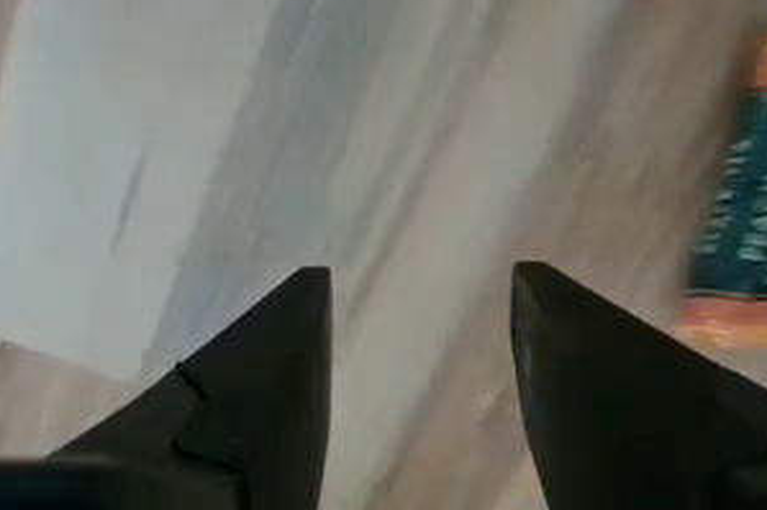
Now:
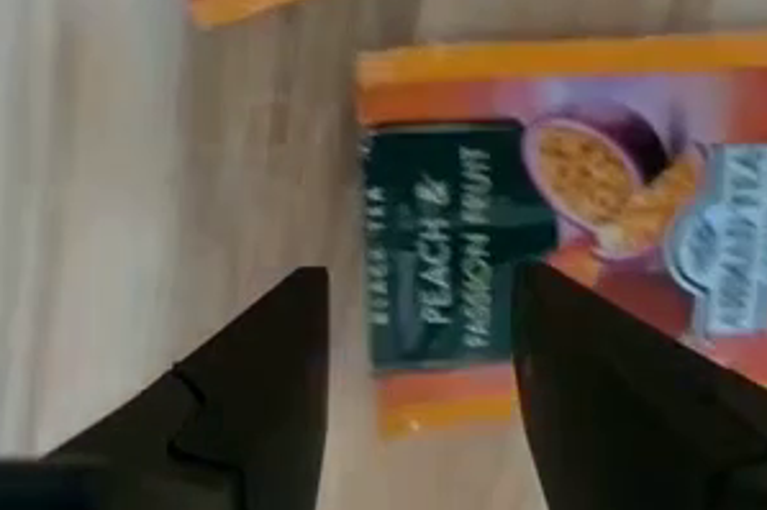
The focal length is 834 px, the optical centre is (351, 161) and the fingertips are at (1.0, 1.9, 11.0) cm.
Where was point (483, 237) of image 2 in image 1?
out of view
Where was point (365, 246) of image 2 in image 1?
[715, 188]
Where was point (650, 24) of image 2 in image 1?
out of view
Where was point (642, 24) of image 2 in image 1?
out of view
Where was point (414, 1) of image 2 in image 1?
out of view
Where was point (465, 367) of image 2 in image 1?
[763, 300]
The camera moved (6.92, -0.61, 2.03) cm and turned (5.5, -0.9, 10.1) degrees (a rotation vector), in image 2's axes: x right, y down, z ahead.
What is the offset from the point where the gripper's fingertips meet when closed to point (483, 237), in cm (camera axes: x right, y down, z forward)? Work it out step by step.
Same point in image 1: out of view, so can't triangulate
Depth ≈ 12.9 cm
Right of the camera = (x − centre x) × depth ÷ focal length = (483 − 351) × 12.9 ÷ 834 = 2.0 cm
Down from the camera = (y − centre y) × depth ÷ focal length = (237 − 161) × 12.9 ÷ 834 = 1.2 cm
Offset = (right, down, depth) − fingertips = (2.0, 1.2, 12.9) − (1.0, 1.9, 11.0) = (1.0, -0.7, 1.9) cm
Is that point where the fingertips would close? no
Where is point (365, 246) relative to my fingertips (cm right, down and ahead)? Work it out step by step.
Same point in image 1: (715, 188)
Lens distortion: small
Corrected for the turn = (715, 188) rotated by (-5.5, 0.9, -10.1) degrees = (738, 202)
Parallax in x = 738 − 365 = 373 px
Pixels from centre = 738 − 351 = 387 px
Depth = (focal length × move right − pixels from centre × move ahead) ÷ parallax = (834 × 6.92 − 387 × 2.03) ÷ 373 = (5771.28 − 785.61) ÷ 373 = 4985.67 ÷ 373 = 13.4 cm
Right of the camera = (x − centre x) × depth ÷ focal length = (365 − 351) × 13.4 ÷ 834 = 0.2 cm
Down from the camera = (y − centre y) × depth ÷ focal length = (246 − 161) × 13.4 ÷ 834 = 1.4 cm
Offset = (right, down, depth) − fingertips = (0.2, 1.4, 13.4) − (1.0, 1.9, 11.0) = (-0.8, -0.5, 2.4) cm
Is that point where the fingertips would close? no
